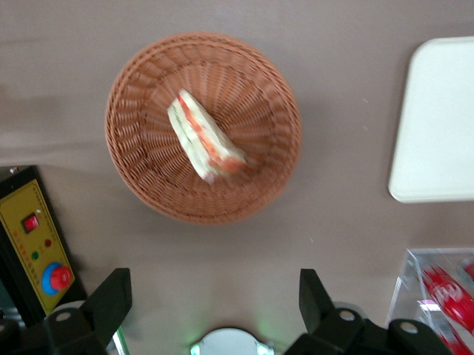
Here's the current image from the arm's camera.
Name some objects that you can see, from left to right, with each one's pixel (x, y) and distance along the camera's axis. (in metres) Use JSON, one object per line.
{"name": "yellow black control box", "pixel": [38, 274], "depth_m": 0.489}
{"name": "wrapped sandwich", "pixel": [211, 153], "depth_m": 0.371}
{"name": "brown wicker basket", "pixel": [247, 97], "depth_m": 0.447}
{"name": "clear plastic bin", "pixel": [411, 299], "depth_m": 0.622}
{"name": "white plastic tray", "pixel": [433, 160], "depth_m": 0.495}
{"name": "red soda bottle", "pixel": [450, 296], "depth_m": 0.478}

